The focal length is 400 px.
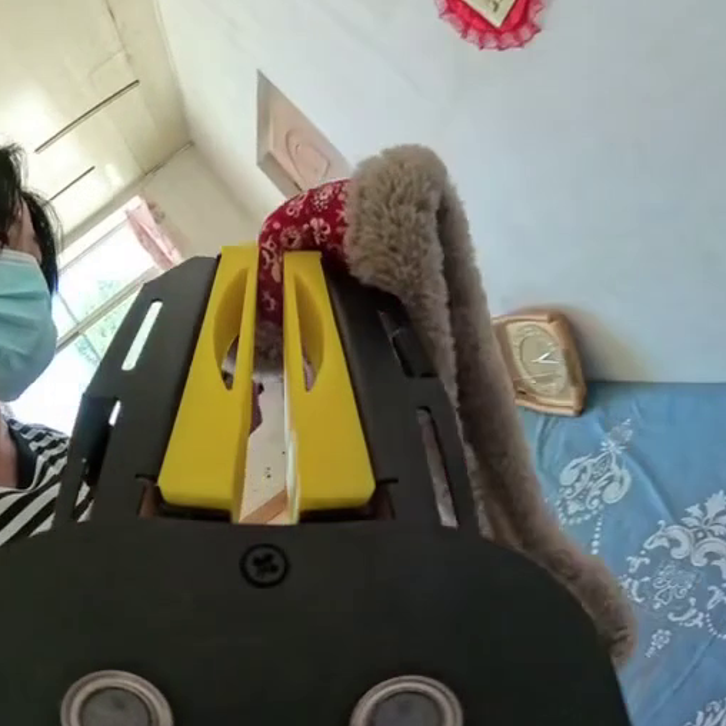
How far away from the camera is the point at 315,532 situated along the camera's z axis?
0.056 metres

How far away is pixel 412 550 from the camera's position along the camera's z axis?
0.057 meters

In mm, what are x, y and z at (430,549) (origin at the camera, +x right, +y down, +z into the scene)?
(11, 27, 58)

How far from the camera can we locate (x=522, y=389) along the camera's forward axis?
1.433 m

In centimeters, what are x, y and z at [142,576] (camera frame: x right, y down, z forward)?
(-2.7, 3.0, 4.6)

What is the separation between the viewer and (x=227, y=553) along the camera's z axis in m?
0.051

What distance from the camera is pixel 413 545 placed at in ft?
0.190

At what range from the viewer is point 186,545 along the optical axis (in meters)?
0.050

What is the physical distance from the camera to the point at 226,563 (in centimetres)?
5.0

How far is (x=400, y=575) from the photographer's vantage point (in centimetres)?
5.5

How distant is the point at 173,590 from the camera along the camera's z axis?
0.046 metres
